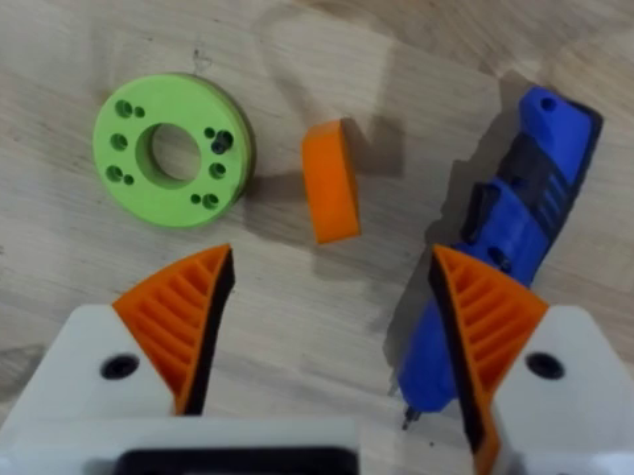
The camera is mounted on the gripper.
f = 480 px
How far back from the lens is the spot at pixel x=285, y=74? 268 millimetres
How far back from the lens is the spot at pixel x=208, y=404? 364 millimetres
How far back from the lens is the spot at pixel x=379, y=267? 310 millimetres
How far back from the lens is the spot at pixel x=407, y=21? 253 millimetres
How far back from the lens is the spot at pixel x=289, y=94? 272 millimetres
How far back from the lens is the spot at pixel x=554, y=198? 247 millimetres
